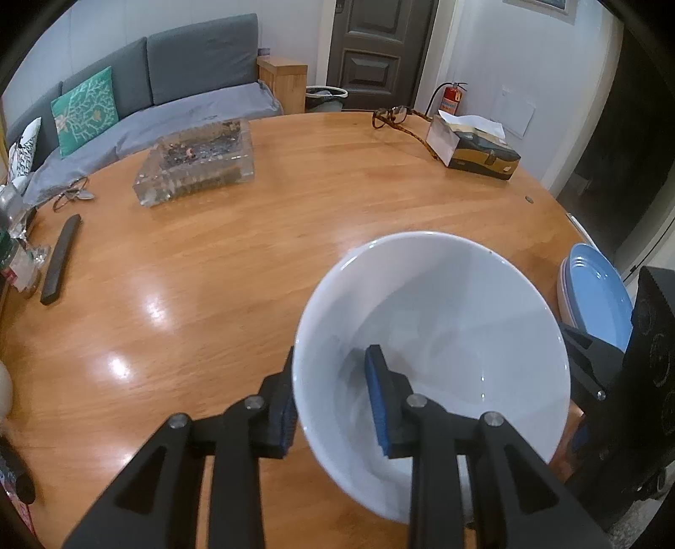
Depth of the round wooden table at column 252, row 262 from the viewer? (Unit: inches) About 8.3 inches
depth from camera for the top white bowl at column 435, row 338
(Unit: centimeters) About 13.6 centimeters
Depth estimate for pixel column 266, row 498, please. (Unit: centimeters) About 11.2 centimeters
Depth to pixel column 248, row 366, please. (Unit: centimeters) About 16.2 centimeters
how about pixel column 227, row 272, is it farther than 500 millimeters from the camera No
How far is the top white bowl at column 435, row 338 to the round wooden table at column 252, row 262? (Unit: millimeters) About 156 millimeters
